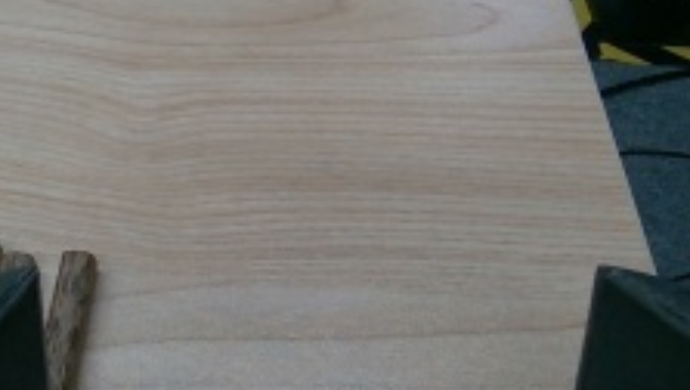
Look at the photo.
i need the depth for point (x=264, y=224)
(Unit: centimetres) 14.4
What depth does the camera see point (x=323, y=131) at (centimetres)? 16.3
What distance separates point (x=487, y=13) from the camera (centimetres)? 19.8
